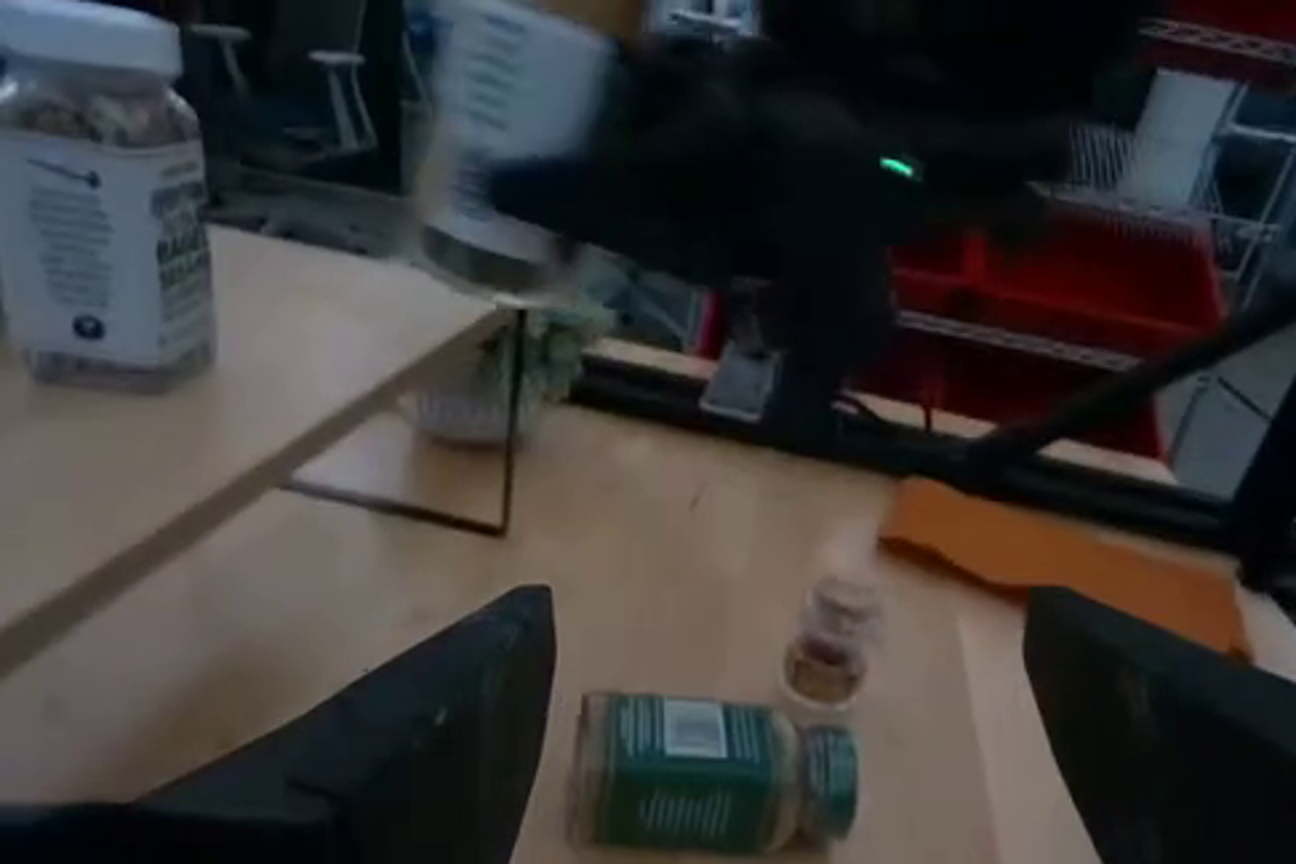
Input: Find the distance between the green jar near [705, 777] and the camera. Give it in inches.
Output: 12.3 inches.
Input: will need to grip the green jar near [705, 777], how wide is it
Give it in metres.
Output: 0.054 metres.
